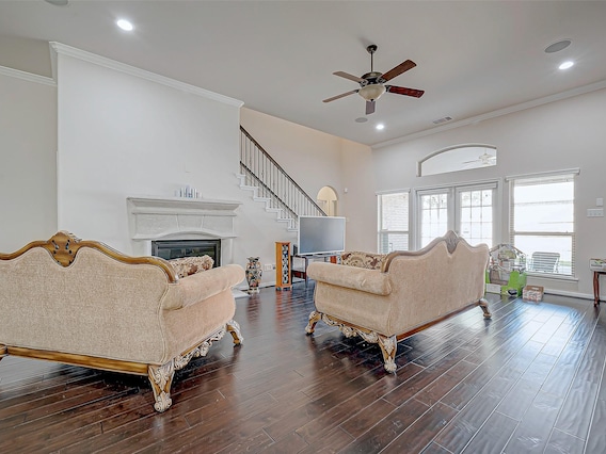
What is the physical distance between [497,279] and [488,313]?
6.75 ft

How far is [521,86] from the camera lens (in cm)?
460

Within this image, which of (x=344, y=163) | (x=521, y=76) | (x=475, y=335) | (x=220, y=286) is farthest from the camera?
(x=344, y=163)

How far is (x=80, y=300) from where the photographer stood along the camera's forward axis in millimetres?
2035

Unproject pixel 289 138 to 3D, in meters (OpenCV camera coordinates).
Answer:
(-0.35, -2.38, 7.81)

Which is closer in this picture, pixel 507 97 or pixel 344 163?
pixel 507 97

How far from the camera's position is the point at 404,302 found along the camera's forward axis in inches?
99.5

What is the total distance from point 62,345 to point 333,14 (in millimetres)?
3834

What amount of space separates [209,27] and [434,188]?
5323 millimetres

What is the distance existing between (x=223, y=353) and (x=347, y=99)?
4.35 m

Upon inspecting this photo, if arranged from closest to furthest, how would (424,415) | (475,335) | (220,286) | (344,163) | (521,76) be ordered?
(424,415) < (220,286) < (475,335) < (521,76) < (344,163)

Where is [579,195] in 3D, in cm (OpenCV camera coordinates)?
(452, -51, 474)

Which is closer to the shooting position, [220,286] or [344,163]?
[220,286]

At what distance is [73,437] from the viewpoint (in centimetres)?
162

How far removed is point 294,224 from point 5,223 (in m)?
4.86

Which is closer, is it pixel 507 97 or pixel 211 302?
pixel 211 302

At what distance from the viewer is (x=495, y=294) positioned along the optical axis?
517 cm

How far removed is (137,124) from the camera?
14.3 feet

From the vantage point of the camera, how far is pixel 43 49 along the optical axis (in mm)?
3749

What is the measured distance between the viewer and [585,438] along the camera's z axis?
5.27 feet

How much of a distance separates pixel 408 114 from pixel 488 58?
6.26 feet

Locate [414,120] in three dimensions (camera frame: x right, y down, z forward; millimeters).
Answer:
(2319, -2207, 6069)

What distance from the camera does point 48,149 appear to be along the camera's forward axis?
443 cm
